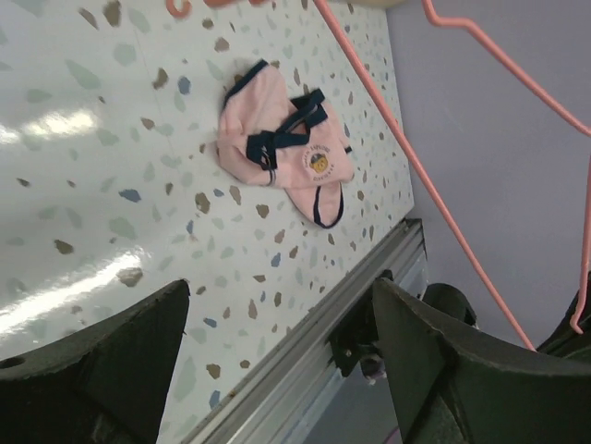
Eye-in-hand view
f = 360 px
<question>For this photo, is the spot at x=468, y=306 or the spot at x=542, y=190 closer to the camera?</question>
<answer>spot at x=468, y=306</answer>
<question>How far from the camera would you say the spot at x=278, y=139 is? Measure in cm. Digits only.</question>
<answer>36.0</answer>
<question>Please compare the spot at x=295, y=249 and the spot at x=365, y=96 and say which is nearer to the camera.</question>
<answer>spot at x=295, y=249</answer>
